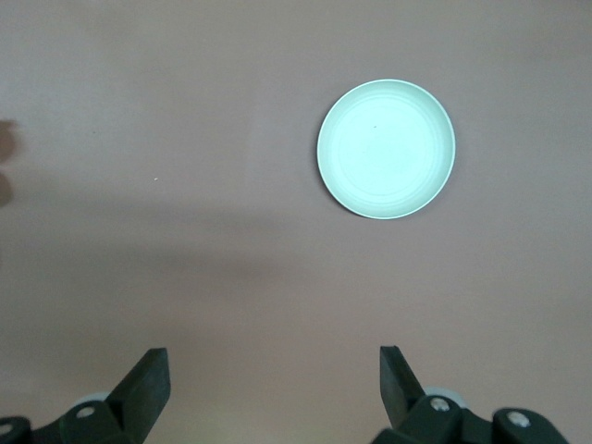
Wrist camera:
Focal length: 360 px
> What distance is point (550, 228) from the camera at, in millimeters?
About 612 millimeters
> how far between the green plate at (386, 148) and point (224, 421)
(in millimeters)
About 586 millimeters
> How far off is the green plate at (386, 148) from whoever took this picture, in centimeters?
About 60 centimeters
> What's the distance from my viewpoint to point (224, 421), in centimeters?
About 68 centimeters
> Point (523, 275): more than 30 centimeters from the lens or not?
Yes
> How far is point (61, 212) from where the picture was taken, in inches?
About 25 inches
